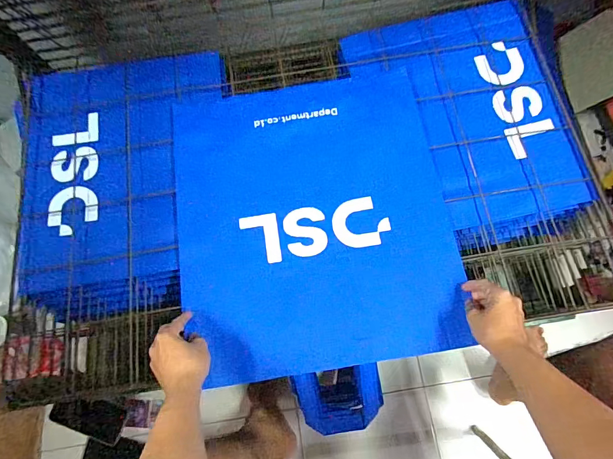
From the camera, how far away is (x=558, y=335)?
1030 mm

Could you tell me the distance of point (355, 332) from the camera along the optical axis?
1.957 feet

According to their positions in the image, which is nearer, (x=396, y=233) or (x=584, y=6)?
(x=396, y=233)

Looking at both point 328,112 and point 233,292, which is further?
point 328,112

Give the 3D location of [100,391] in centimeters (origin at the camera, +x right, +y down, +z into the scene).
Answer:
(-45.0, 35.4, 83.4)

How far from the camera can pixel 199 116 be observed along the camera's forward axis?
71.5 centimetres

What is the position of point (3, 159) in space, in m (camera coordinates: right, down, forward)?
(-0.815, -0.190, 1.035)

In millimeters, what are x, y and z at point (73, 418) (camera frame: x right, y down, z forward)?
(-497, 405, 818)

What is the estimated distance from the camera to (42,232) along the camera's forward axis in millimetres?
684

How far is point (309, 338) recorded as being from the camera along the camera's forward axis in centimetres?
59.7

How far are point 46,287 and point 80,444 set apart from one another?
0.487m

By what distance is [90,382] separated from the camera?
0.817 meters

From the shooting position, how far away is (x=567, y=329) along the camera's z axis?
1019 millimetres

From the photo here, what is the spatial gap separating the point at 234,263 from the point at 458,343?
1.214 ft

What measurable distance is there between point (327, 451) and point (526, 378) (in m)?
0.591

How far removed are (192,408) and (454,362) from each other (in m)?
0.647

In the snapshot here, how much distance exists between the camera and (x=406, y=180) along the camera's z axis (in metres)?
0.661

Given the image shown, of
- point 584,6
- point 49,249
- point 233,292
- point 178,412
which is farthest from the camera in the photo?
point 584,6

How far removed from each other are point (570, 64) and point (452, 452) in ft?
3.494

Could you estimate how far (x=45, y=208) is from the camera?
694 mm

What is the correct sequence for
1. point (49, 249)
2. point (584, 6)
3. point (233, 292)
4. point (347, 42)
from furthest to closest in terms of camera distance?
point (584, 6), point (347, 42), point (49, 249), point (233, 292)

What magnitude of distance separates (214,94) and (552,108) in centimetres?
64.4

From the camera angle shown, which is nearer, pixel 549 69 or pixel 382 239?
pixel 382 239
